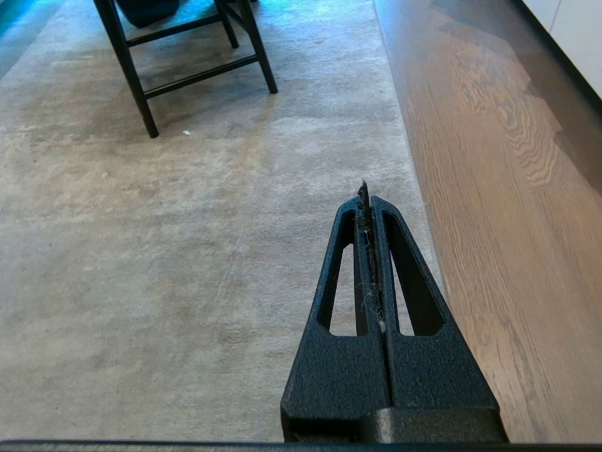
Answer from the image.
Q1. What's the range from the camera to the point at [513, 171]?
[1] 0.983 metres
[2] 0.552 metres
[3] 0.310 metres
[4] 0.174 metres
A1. 1

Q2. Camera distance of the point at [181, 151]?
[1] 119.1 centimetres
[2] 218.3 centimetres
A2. 1

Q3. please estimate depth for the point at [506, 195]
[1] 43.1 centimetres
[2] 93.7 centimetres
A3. 2

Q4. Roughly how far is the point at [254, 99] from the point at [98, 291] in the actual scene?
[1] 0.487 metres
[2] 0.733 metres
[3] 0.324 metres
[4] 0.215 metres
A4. 2

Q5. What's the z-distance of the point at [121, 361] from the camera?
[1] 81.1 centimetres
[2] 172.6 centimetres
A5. 1

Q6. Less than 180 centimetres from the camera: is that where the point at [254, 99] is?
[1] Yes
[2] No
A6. 1

